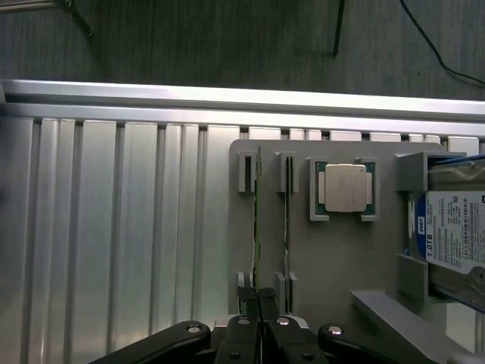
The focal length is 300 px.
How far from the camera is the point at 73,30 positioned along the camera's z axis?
1116 mm

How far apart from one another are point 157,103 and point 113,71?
97.2cm

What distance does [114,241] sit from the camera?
0.28 m

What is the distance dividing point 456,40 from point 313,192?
1.35 m

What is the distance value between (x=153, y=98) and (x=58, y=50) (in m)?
1.11

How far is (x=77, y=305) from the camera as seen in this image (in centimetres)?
27.9

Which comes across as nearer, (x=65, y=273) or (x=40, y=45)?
(x=65, y=273)

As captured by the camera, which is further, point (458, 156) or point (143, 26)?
point (143, 26)

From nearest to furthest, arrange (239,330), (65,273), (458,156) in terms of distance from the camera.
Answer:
(239,330) → (458,156) → (65,273)

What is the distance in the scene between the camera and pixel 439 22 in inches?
46.64

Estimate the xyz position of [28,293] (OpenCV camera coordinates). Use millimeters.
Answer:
(-202, 102, 278)

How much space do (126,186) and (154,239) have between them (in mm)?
57

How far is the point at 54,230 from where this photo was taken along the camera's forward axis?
0.921ft

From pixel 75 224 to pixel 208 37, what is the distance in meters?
1.04

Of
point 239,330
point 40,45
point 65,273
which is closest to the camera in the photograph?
point 239,330

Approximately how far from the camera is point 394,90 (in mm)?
1161

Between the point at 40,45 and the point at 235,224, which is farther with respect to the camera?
the point at 40,45

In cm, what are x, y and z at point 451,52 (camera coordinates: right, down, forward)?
(83.8, -53.4, 118.0)

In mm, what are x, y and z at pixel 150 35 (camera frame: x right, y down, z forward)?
(-347, -567, 1122)

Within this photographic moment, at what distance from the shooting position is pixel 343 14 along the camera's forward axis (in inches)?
45.85

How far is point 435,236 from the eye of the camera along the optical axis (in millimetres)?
239

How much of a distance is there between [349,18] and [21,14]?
4.131 ft

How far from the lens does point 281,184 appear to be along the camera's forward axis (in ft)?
0.85
